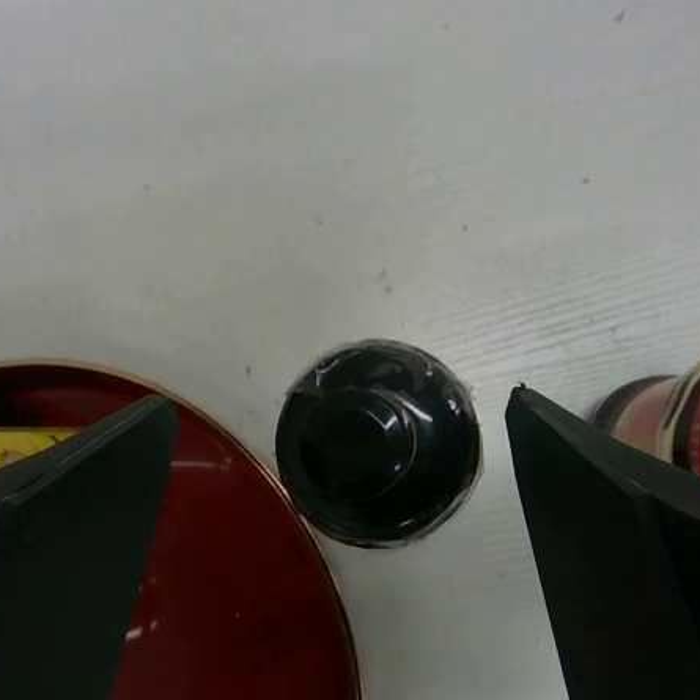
Prompt: How broad is the black-capped bottle? (in m)
Response: 0.057 m.

Prompt: i need the depth for the black-capped bottle
(in m)
Response: 0.137 m.

